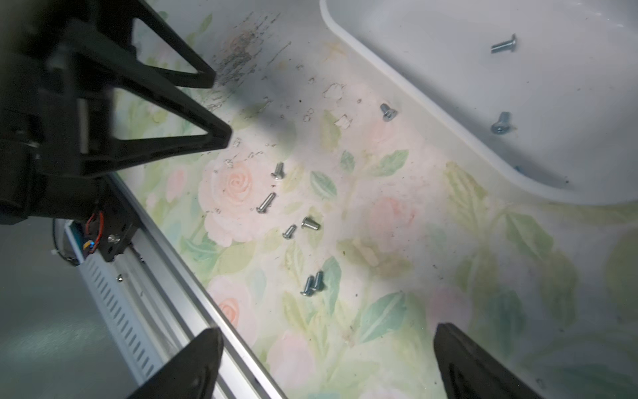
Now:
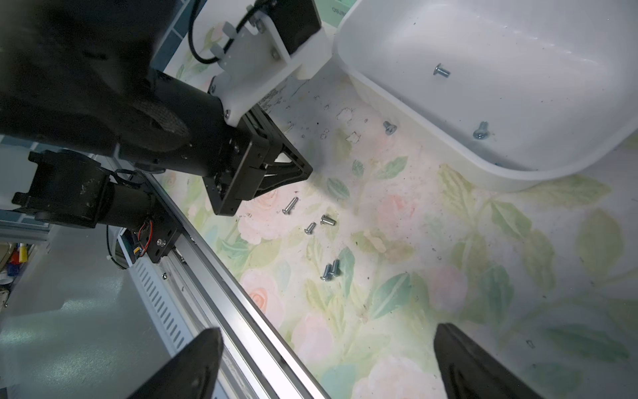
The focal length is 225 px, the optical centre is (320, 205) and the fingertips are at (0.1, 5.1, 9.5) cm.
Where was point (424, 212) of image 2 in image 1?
[425, 220]
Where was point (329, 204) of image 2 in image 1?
[312, 204]
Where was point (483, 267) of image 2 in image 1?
[492, 291]
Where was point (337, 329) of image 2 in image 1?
[319, 351]
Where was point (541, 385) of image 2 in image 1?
out of view
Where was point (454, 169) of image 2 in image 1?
[464, 169]
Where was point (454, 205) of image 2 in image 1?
[462, 214]
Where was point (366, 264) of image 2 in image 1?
[354, 278]
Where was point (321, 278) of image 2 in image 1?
[301, 293]
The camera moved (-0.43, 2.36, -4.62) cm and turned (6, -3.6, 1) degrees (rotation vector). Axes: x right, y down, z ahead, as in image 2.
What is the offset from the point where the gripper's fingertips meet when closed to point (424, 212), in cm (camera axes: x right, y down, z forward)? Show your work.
In image 1: (425, 220)
Lens distortion: small
With the camera's turn undone = (425, 220) rotated by (-6, 3.6, -1) degrees = (445, 243)
Disparity in y = 243 - 212 = 31 px
Pixels from centre = 243 - 205 = 38 px
Depth = (focal length * move down - pixels from centre * move ahead) / disparity = (225 * 2.36 - 38 * (-4.62)) / 31 = (531 - (-175.56)) / 31 = 706.56 / 31 = 22.8 cm
Right of the camera = (x - centre x) * depth / focal length = (424 - 320) * 22.8 / 225 = 10.5 cm
Down from the camera = (y - centre y) * depth / focal length = (212 - 205) * 22.8 / 225 = 0.7 cm
Offset = (right, down, depth) - fingertips = (10.5, 0.7, 22.8) - (0.1, 5.1, 9.5) = (10.4, -4.4, 13.3) cm
Between the fingers? no
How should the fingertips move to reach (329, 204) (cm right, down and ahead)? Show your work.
In image 1: (312, 204)
Lens distortion: small
With the camera's turn undone = (312, 204) rotated by (-6, 3.6, -1) degrees = (326, 228)
Disparity in y = 228 - 204 = 24 px
Pixels from centre = 228 - 205 = 23 px
Depth = (focal length * move down - pixels from centre * move ahead) / disparity = (225 * 2.36 - 23 * (-4.62)) / 24 = (531 - (-106.26)) / 24 = 637.26 / 24 = 26.6 cm
Right of the camera = (x - centre x) * depth / focal length = (329 - 320) * 26.6 / 225 = 1.1 cm
Down from the camera = (y - centre y) * depth / focal length = (204 - 205) * 26.6 / 225 = -0.1 cm
Offset = (right, down, depth) - fingertips = (1.1, -0.1, 26.6) - (0.1, 5.1, 9.5) = (1.0, -5.2, 17.1) cm
Between the fingers? no
